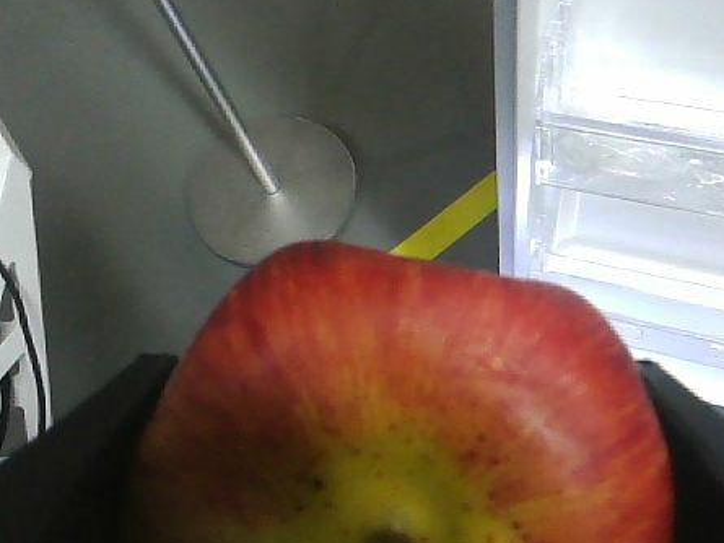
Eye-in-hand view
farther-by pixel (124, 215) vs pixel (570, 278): 60.3 cm.
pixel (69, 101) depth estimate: 147.8 cm.
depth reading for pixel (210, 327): 9.9 cm.
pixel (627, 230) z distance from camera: 67.5 cm.
